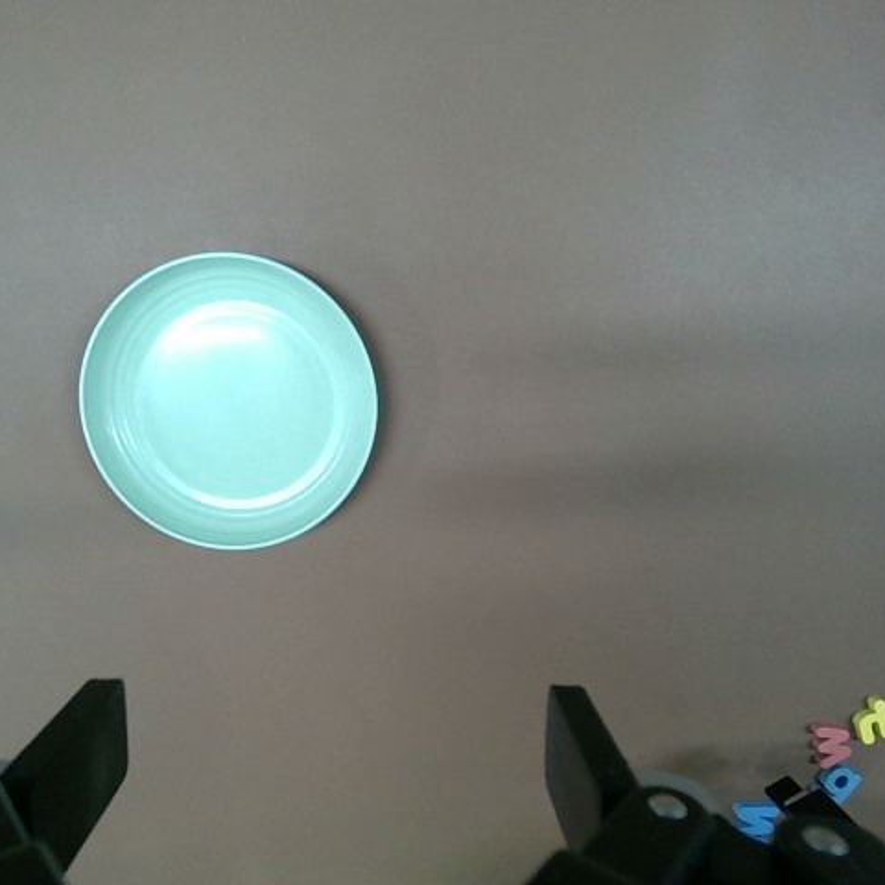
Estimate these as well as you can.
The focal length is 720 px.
Getting the TCP in line with the green plate at pixel (229, 401) takes 4 inches to the left and 3 inches up.
Ignoring sideways offset, the green plate at pixel (229, 401) is ahead of the fingertips along the gripper's axis by 13 inches.
